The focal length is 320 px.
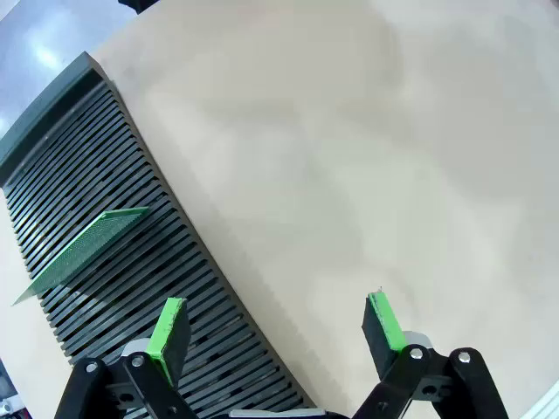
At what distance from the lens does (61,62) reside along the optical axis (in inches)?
55.02

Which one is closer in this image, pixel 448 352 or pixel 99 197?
pixel 448 352

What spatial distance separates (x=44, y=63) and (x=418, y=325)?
2232 millimetres

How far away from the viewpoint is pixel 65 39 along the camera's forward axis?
142.3 centimetres

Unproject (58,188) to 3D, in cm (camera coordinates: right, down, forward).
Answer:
(-21.0, -2.4, 25.1)

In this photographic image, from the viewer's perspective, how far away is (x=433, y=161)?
0.798 feet

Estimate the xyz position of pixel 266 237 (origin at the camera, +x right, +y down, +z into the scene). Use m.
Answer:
(-0.010, 0.019, 0.249)

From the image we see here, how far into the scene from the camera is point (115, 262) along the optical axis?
0.772 feet

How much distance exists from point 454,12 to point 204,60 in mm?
274

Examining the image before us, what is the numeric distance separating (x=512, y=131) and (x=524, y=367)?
226mm

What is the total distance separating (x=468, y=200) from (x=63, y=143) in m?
0.378

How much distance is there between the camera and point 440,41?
0.256 metres

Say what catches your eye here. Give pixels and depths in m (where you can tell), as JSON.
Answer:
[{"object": "green PCB", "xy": [84, 250]}, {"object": "black ribbed rack", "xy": [132, 288], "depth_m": 0.232}]

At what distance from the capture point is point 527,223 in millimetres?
227

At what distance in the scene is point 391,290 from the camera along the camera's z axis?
234 millimetres

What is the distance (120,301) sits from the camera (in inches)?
9.16

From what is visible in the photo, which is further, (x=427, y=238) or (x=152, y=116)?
(x=152, y=116)
